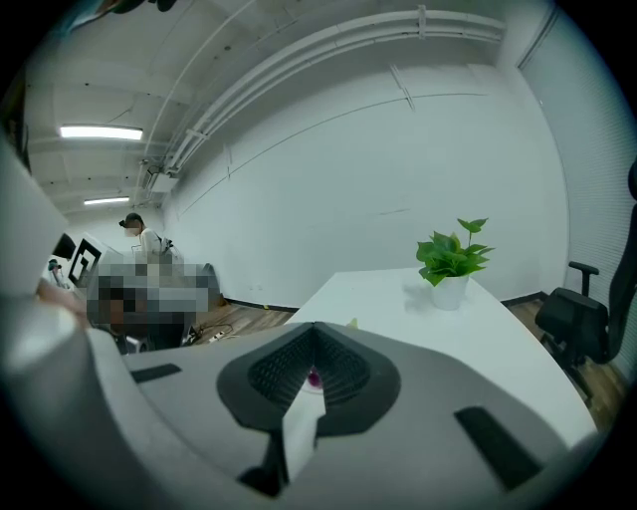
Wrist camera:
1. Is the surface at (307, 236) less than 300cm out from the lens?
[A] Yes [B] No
A
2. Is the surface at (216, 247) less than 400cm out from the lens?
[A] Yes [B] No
A
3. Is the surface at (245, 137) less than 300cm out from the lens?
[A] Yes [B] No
A
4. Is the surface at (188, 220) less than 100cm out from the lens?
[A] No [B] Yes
A
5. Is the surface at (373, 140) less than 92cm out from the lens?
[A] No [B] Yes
A
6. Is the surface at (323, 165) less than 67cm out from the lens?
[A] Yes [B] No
B
